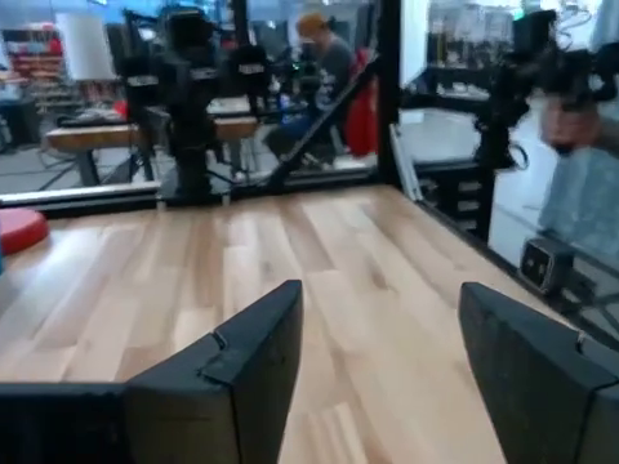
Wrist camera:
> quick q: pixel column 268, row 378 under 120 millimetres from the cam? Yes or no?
Yes.
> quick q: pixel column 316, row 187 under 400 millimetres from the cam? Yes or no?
No.
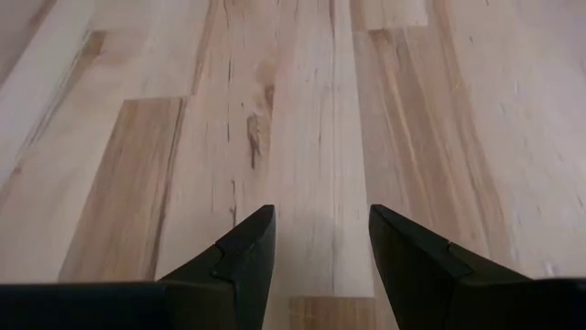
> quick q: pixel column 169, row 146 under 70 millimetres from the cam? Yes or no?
No.
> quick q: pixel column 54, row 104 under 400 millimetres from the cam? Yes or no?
Yes.
